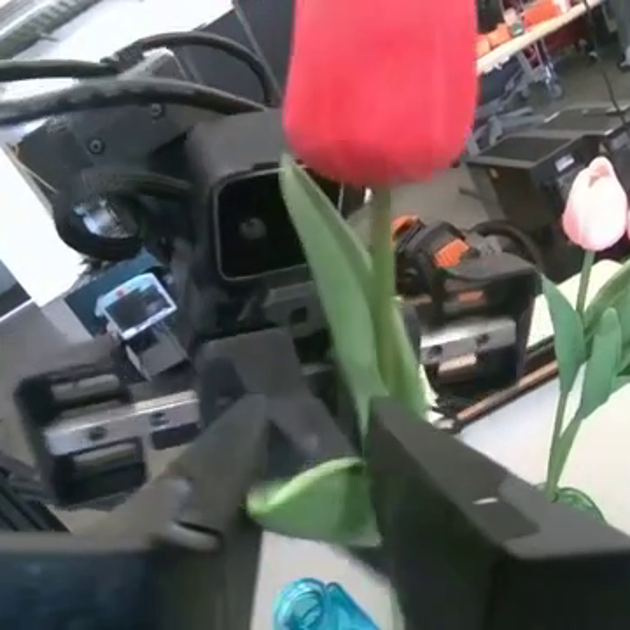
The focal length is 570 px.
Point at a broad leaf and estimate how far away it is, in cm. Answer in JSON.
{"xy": [562, 312], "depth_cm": 32.4}
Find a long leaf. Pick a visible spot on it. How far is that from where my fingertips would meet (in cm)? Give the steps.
Where the fingertips would meet: at (321, 414), depth ≈ 10.9 cm
Long leaf: at (328, 247), depth ≈ 11.3 cm
Ahead = object depth − fingertip depth = 11.3 − 10.9 = 0.4 cm
Right of the fingertips ≈ 0.2 cm
Down from the fingertips ≈ -3.2 cm
Total distance = √(ahead² + right² + down²) = √(0.4² + 0.2² + (-3.2)²) = 3.2 cm
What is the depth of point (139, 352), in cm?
275.5
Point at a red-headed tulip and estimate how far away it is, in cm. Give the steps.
Location: (382, 79)
Edge pixels: (286, 93), (475, 93)
Size in pixels = 475 − 286 = 189 px
Real size ≈ 3.2 cm
Distance from the camera = focal length × real size ÷ size in pixels = 570 × 3.2 ÷ 189 = 9.7 cm
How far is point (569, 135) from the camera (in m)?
2.00
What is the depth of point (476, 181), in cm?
238.3
